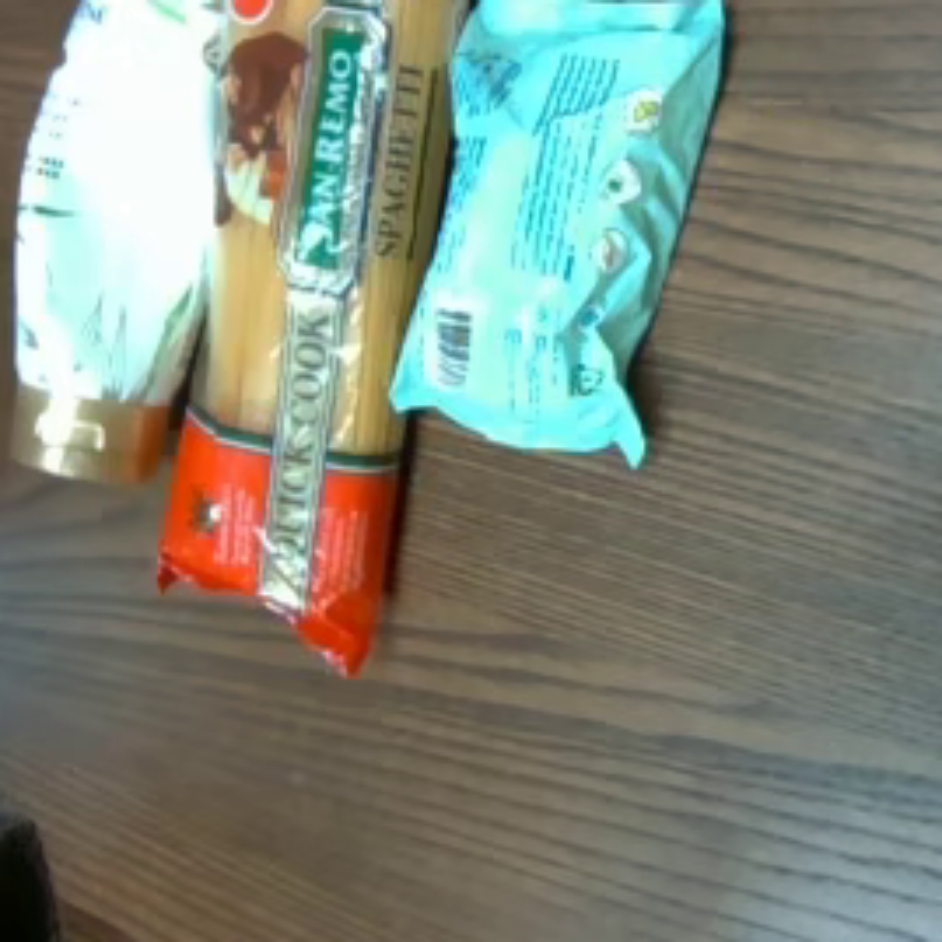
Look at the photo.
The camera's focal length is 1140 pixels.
longest side of the teal pouch: 13 centimeters.
width of the teal pouch: 6 centimeters.
